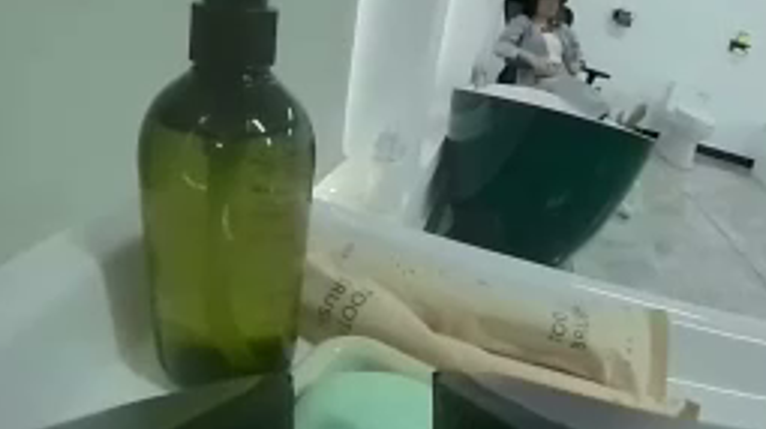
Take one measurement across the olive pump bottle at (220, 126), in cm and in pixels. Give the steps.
Real size ≈ 5.1 cm
Edges: (144, 118), (311, 136)
Size in pixels = √((311 − 144)² + (136 − 118)²) = 168 px
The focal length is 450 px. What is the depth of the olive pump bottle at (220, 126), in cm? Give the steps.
Depth = focal length × real size / size in pixels = 450 × 5.1 / 168 = 13.7 cm
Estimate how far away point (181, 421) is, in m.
0.071
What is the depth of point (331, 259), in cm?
21.6
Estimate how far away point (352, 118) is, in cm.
106.6
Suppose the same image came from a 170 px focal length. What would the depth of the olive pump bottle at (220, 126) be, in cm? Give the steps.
Depth = focal length × real size / size in pixels = 170 × 5.1 / 168 = 5.2 cm
